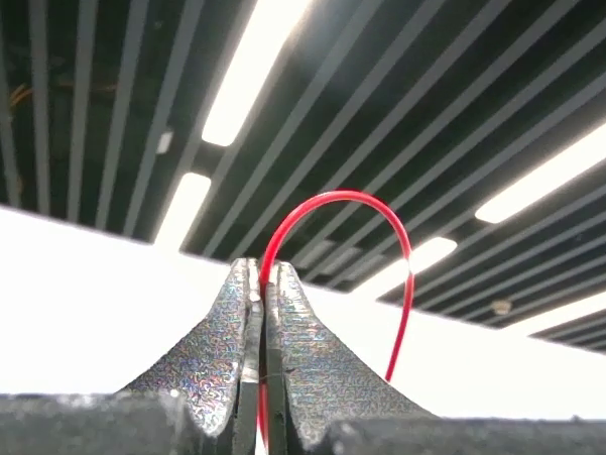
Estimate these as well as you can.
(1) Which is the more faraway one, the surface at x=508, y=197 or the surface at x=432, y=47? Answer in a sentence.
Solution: Of the pair the surface at x=508, y=197 and the surface at x=432, y=47, the one farther out is the surface at x=508, y=197.
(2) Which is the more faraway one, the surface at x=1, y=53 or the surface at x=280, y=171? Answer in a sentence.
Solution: Of the pair the surface at x=1, y=53 and the surface at x=280, y=171, the one farther out is the surface at x=280, y=171.
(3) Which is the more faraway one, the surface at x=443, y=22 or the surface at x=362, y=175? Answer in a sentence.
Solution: Of the pair the surface at x=443, y=22 and the surface at x=362, y=175, the one farther out is the surface at x=362, y=175.
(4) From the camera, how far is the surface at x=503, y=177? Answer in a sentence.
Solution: The z-distance from the camera to the surface at x=503, y=177 is 302 cm.
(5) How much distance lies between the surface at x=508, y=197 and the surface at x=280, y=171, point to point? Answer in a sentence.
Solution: The actual distance between the surface at x=508, y=197 and the surface at x=280, y=171 is close to 110 cm.
